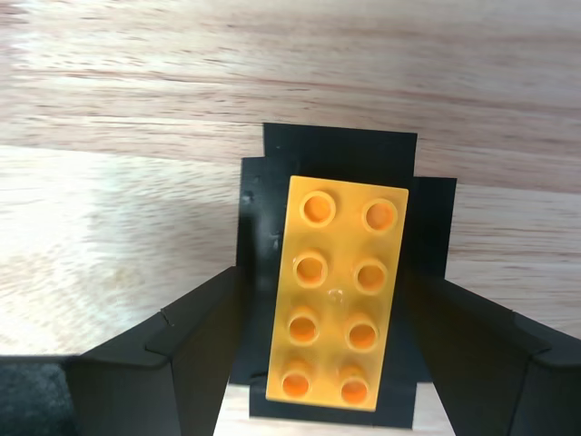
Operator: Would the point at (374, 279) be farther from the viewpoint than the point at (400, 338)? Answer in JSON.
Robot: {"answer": false}
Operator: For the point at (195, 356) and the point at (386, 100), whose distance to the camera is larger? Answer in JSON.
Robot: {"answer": "point at (386, 100)"}
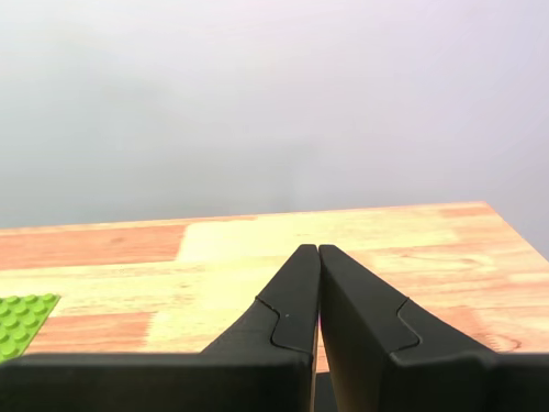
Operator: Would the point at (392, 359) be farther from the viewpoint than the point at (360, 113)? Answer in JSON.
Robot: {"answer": false}
